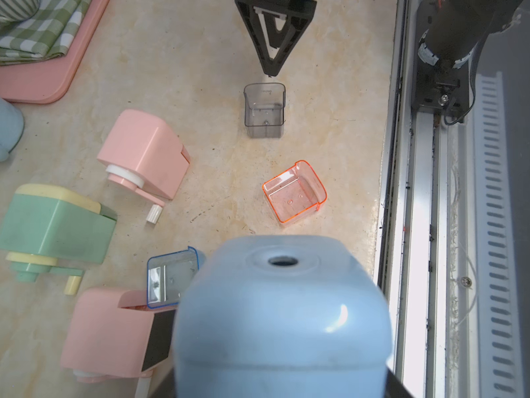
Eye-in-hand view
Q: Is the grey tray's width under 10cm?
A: yes
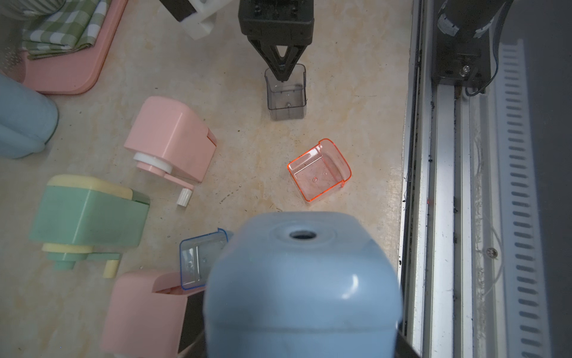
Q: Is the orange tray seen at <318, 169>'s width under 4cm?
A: no
